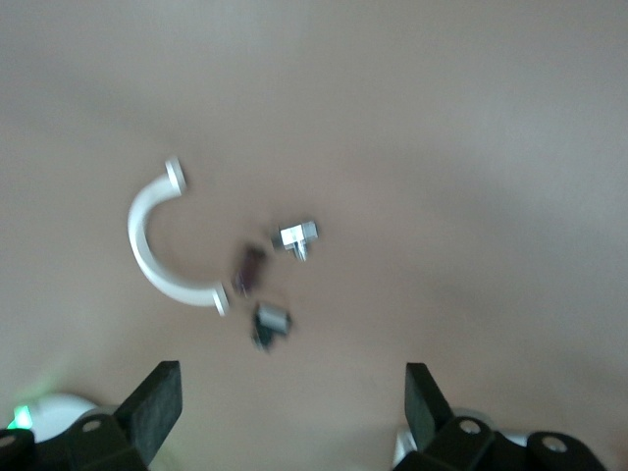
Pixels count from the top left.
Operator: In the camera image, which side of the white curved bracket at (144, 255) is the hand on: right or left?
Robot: Right.
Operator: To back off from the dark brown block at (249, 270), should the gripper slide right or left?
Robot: Right.
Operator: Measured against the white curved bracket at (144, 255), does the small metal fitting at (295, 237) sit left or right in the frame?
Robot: Right.
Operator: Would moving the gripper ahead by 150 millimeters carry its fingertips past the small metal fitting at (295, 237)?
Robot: No.
